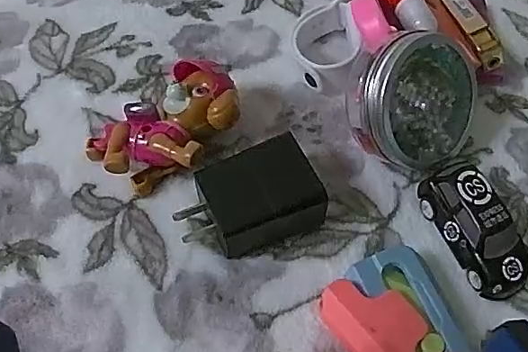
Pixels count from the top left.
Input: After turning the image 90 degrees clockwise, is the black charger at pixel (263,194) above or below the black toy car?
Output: Above
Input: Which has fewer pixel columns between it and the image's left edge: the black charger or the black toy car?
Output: The black charger
